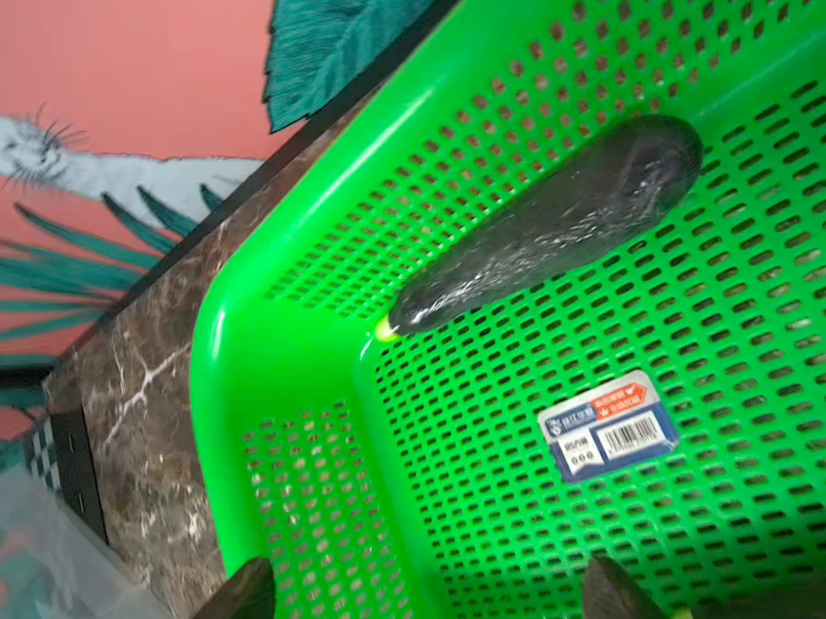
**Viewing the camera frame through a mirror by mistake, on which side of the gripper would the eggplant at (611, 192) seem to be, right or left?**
Left

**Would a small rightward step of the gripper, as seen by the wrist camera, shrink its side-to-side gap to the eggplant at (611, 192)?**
Yes

